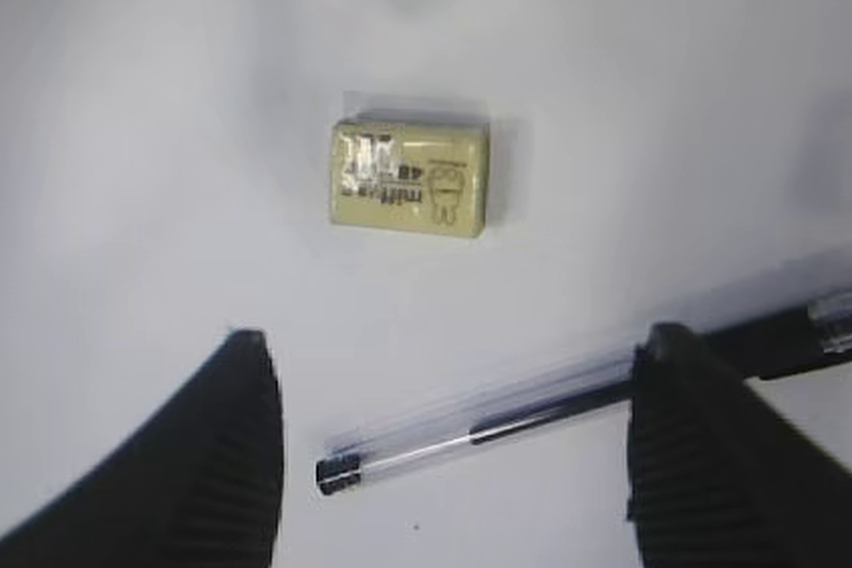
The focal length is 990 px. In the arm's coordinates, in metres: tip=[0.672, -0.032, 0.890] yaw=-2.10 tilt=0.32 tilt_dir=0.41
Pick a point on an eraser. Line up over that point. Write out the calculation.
Eraser: pixel (413, 172)
Where the gripper would land: (557, 162)
Error right in the picture ~ -0.027 m
Error up in the picture ~ -0.001 m
Picture right, in the arm's axes = (cos(yaw), sin(yaw)) = (cos(-2.10), sin(-2.10)) = (-0.505, -0.863)
Picture up, in the arm's axes = (-sin(yaw), cos(yaw)) = (0.863, -0.505)
Move = error right * picture right + error up * picture up = -0.027 * (-0.505, -0.863) + (-0.001) * (0.863, -0.505) = (0.013, 0.024) m
Goal = tip + move = (0.672, -0.032) + (0.013, 0.024) = (0.685, -0.008) m
Distance to move = sqrt(0.013**2 + 0.024**2) = 0.027 m
Already lined up (within 0.02 m)? 0.027 >= 0.02, so no
